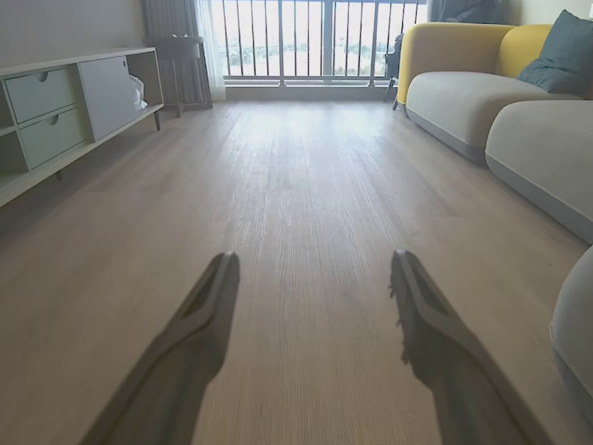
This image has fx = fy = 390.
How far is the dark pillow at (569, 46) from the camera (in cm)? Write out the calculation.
True size: about 35.9 cm
Edges: (550, 92), (582, 19)
Size in pixels = sqrt((582 - 550)^2 + (92 - 19)^2) = 80 px
Distance from the camera = focal length * true size / size in pixels = 390 * 35.9 / 80 = 175.0 cm
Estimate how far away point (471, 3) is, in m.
3.154
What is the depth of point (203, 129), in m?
2.467
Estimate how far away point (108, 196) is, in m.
1.500
